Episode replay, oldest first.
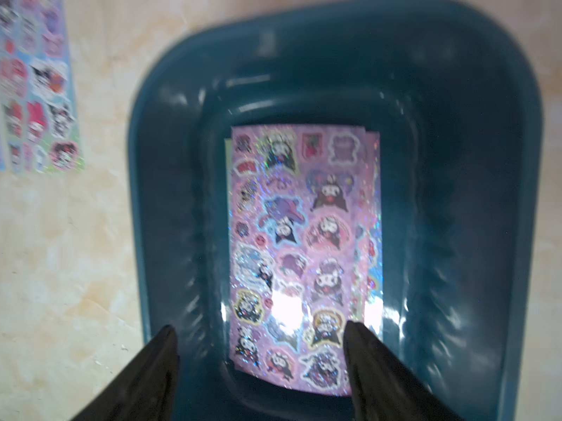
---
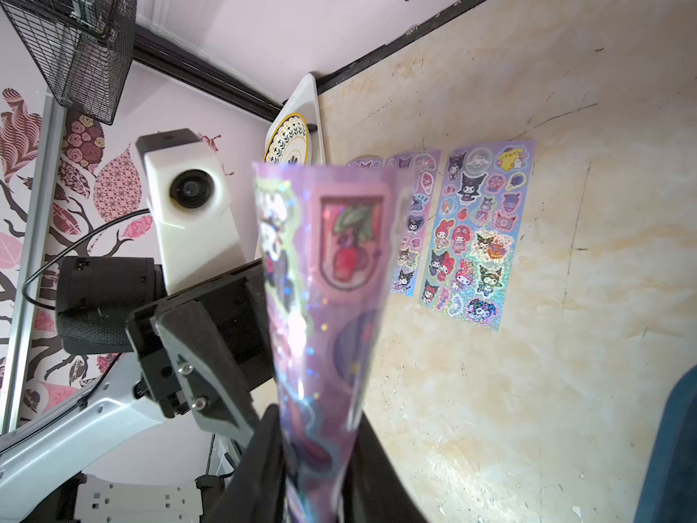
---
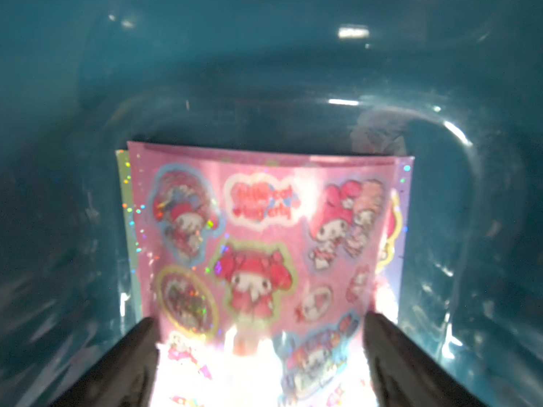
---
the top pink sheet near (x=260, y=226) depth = 8 centimeters
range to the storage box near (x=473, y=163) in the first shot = 10 centimeters
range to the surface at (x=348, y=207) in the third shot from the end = 15 centimeters
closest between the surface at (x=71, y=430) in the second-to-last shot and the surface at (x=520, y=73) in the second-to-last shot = the surface at (x=71, y=430) in the second-to-last shot
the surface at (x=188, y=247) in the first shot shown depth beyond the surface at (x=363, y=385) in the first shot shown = 7 centimeters
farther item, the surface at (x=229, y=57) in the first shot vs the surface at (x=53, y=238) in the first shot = the surface at (x=53, y=238) in the first shot
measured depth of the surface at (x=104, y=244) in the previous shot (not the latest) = 58 centimeters
